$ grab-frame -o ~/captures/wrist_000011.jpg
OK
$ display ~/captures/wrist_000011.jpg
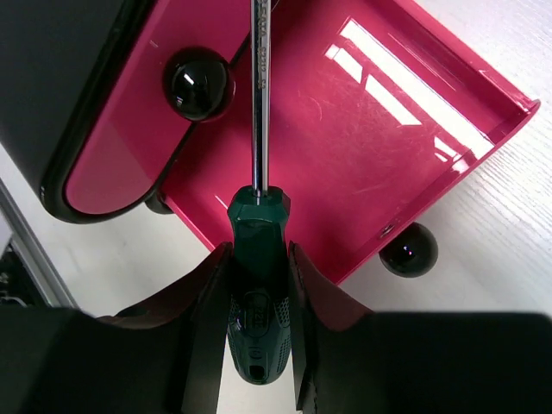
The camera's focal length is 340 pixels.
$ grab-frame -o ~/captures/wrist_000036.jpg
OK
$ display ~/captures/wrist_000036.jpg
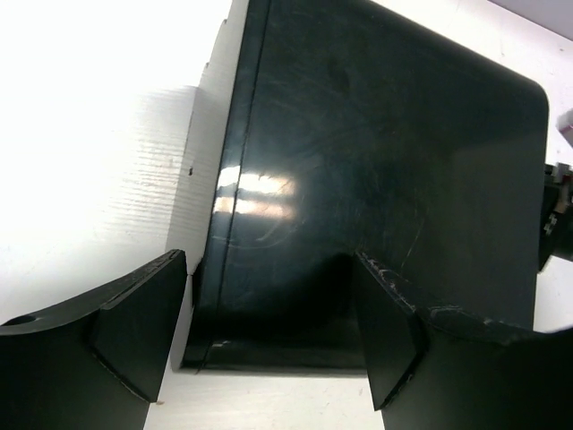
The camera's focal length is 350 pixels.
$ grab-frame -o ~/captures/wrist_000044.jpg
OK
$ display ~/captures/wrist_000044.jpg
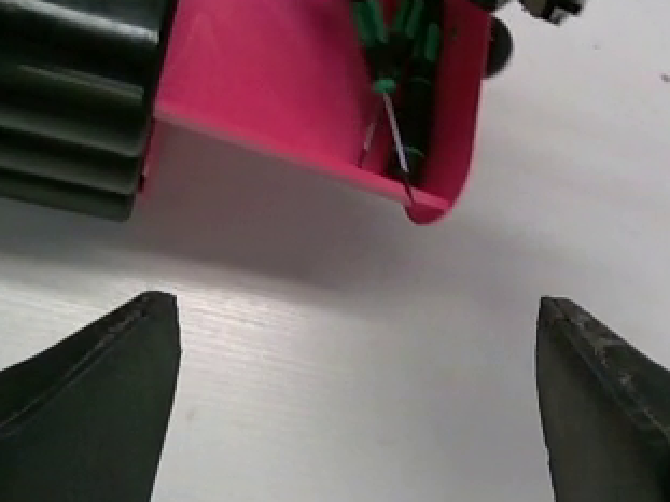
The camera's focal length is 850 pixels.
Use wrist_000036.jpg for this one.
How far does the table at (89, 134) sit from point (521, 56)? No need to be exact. 22 in
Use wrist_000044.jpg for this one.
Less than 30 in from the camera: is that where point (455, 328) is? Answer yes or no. Yes
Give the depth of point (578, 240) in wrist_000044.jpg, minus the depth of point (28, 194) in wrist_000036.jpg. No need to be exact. 10 in
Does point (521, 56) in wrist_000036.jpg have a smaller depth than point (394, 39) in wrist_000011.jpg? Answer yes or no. No
